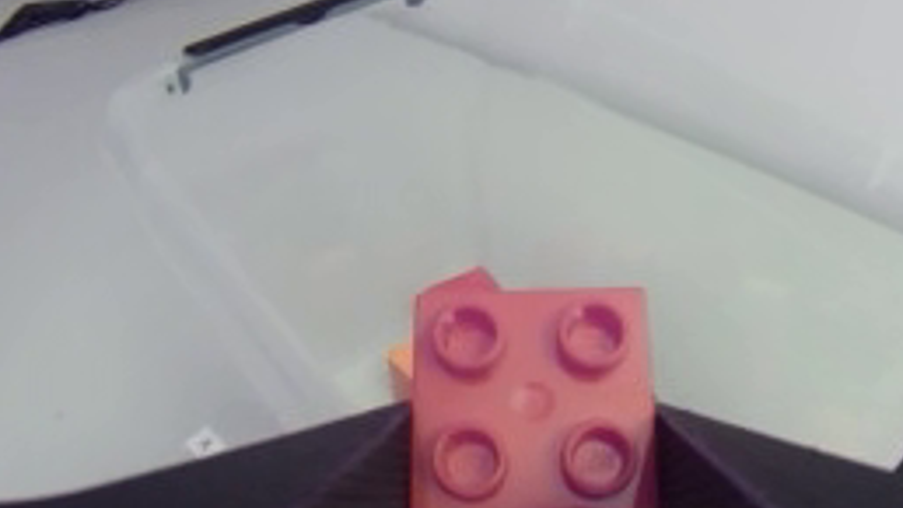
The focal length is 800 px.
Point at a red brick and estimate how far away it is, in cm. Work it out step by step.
Position in the image: (530, 408)
Edges: (408, 403), (653, 396)
Span in the image = √((653 − 408)² + (403 − 396)²) = 245 px
Physical span ≈ 3.0 cm
Distance = focal length × physical span / span in the image = 800 × 3.0 / 245 = 9.8 cm
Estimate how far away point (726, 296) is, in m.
0.303
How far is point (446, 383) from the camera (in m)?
0.096
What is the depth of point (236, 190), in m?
0.315
